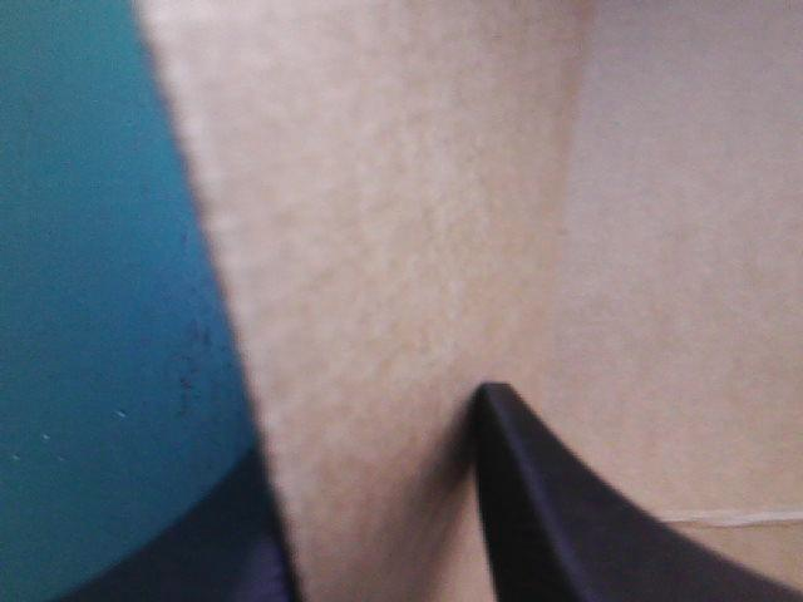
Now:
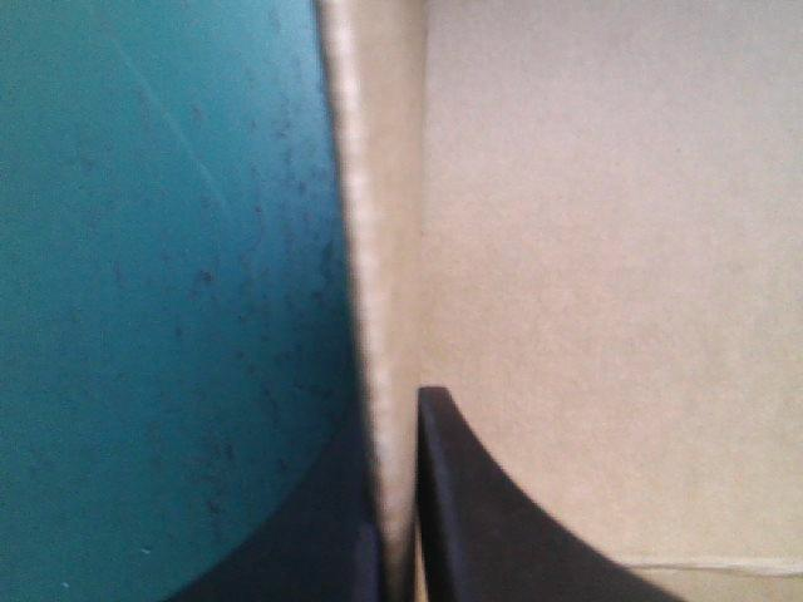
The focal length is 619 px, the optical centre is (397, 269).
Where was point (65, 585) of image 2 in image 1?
[41, 438]
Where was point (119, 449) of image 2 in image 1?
[113, 328]
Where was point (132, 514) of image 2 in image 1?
[112, 383]
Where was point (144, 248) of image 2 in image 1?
[166, 177]
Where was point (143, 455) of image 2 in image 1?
[132, 335]
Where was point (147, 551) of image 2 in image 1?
[118, 416]
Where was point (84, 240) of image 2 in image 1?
[121, 164]
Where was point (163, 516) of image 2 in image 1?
[138, 387]
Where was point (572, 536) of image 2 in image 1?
on the gripper
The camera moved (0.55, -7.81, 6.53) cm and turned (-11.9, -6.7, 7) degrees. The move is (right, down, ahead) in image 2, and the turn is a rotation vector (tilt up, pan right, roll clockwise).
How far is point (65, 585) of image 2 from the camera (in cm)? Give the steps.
In image 1: (41, 438)
Lens distortion: small
With the camera's turn undone = (41, 438) rotated by (11.9, 6.7, -7) degrees = (156, 334)
Shift in y = 334 − 585 = -251 px
Pixels from centre = 334 − 269 = 65 px
Depth = (focal length × move down − pixels from centre × move ahead) / shift = (619 × (-7.81) − 65 × 6.53) / (-251) = (-4834.39 − 424.45) / (-251) = -5258.84 / (-251) = 21.0 cm
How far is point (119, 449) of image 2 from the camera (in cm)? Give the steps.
In image 1: (113, 328)
Lens distortion: small
With the camera's turn undone = (113, 328) rotated by (11.9, 6.7, -7) degrees = (198, 228)
Shift in y = 228 − 449 = -221 px
Pixels from centre = 228 − 269 = -41 px
Depth = (focal length × move down − pixels from centre × move ahead) / shift = (619 × (-7.81) − (-41) × 6.53) / (-221) = (-4834.39 − (-267.73)) / (-221) = -4566.66 / (-221) = 20.7 cm
